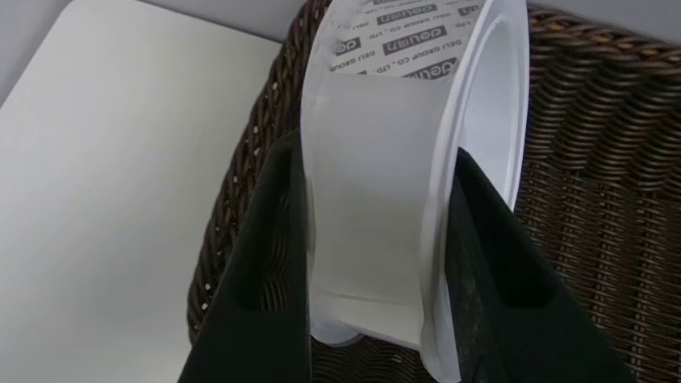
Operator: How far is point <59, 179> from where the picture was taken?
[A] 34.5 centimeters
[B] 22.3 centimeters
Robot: A
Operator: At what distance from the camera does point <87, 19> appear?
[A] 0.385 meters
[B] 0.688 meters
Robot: A
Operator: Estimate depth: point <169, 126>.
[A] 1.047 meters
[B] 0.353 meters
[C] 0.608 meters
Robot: B
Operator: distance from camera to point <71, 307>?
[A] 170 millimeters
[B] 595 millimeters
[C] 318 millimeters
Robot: C
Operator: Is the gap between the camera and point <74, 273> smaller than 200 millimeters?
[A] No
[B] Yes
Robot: A
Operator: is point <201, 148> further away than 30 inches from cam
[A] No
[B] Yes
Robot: A
